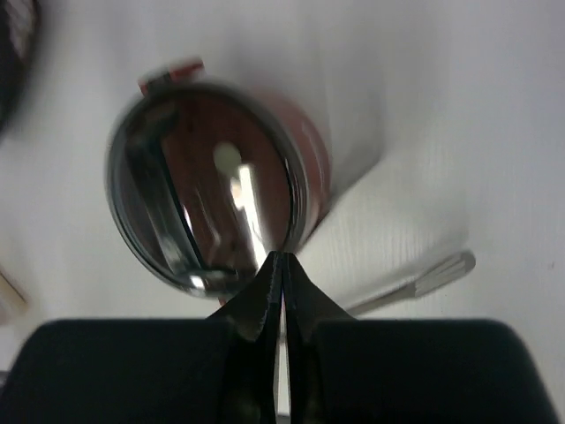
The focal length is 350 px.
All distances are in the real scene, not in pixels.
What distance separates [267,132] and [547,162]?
0.209 meters

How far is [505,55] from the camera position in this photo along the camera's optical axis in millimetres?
238

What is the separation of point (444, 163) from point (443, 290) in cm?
10.9

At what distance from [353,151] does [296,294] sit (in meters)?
0.212

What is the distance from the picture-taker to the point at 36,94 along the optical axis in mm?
369

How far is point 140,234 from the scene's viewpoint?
0.213 m

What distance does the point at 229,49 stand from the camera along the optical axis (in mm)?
294

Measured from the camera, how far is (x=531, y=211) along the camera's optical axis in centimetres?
26.1

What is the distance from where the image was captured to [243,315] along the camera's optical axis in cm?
8.2

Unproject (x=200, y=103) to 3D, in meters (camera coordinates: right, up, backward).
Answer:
(-0.049, 0.065, -0.199)

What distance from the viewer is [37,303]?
46.8 centimetres

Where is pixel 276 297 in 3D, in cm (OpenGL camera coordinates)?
(-0.3, -2.3, -9.6)

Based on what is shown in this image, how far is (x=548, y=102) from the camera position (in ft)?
0.783

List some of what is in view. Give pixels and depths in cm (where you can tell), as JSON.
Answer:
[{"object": "lunch box", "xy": [313, 163], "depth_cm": 23.1}, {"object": "clear lid", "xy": [207, 203]}]

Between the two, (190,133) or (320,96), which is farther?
(320,96)

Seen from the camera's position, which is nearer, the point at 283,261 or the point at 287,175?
the point at 283,261

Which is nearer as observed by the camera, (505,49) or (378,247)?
(505,49)

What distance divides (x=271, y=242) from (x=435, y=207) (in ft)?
0.494
